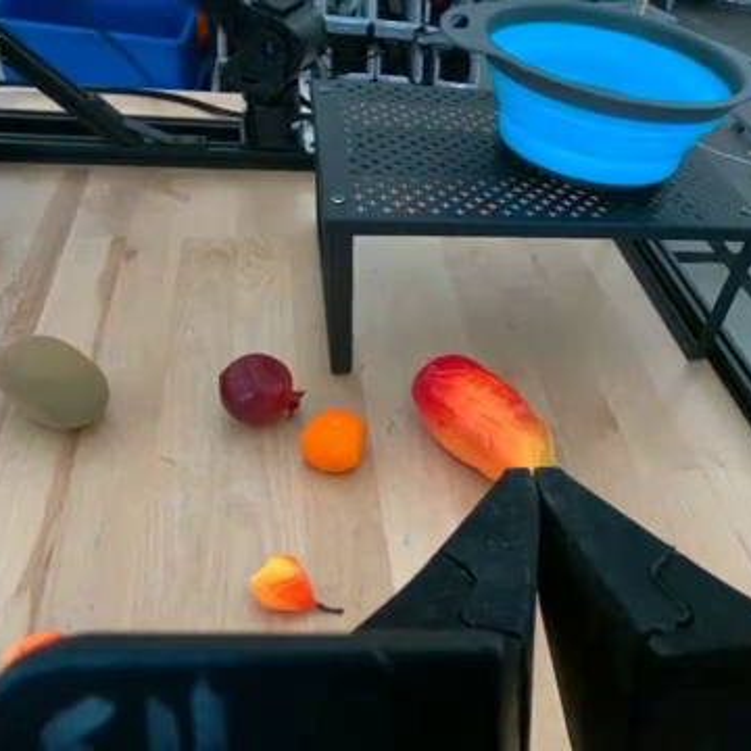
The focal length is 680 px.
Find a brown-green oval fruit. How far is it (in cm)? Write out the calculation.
Location: (51, 378)
Edges: (12, 342), (92, 422)
Size in pixels = sqrt((92 - 12)^2 + (422 - 342)^2) = 113 px
Actual size ≈ 6.8 cm
Depth = focal length * actual size / size in pixels = 680 * 6.8 / 113 = 40.9 cm
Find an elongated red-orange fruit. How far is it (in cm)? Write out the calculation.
Location: (482, 420)
Edges: (452, 451), (514, 389)
Size in pixels = sqrt((514 - 452)^2 + (451 - 389)^2) = 88 px
Actual size ≈ 5.8 cm
Depth = focal length * actual size / size in pixels = 680 * 5.8 / 88 = 44.8 cm
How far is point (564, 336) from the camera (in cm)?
58.1
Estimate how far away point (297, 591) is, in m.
0.36
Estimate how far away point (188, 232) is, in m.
0.61
